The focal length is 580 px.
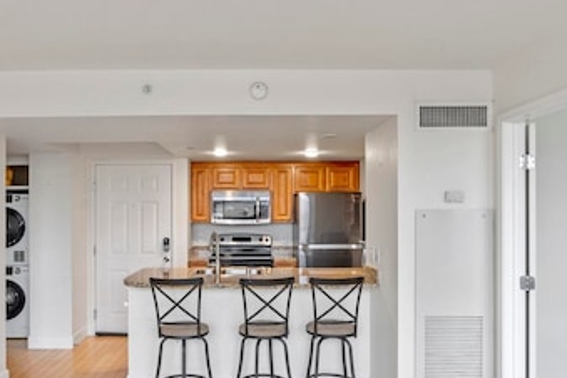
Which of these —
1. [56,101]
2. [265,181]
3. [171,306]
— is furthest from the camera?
[265,181]

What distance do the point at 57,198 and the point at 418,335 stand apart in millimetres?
3965

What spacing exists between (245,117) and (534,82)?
1.74 metres

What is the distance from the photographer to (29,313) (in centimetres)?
602

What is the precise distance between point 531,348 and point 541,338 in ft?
3.66

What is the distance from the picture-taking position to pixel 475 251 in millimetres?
3911

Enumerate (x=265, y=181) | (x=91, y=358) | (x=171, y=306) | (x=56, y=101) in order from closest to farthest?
(x=56, y=101), (x=171, y=306), (x=91, y=358), (x=265, y=181)

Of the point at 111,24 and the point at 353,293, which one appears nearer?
the point at 111,24

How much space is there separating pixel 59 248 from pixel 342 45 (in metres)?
3.93

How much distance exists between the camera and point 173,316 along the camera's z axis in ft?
15.1

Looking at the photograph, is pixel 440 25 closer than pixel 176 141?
Yes

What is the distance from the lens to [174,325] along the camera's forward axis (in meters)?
4.21

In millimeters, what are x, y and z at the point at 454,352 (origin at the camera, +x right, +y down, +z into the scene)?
(1106, 1075, 3890)

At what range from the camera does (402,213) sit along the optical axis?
3942 mm

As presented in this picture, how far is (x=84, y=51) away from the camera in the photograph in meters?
3.35

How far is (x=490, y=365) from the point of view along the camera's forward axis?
3872 mm

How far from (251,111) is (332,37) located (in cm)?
87

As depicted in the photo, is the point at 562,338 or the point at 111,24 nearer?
the point at 111,24

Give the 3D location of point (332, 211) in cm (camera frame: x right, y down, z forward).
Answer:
(56, 28, 707)

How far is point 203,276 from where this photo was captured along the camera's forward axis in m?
4.64

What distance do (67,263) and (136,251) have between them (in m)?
0.94

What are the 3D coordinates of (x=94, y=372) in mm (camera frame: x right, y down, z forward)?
(-1709, 1655, 5048)

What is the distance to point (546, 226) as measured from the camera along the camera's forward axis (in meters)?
4.71
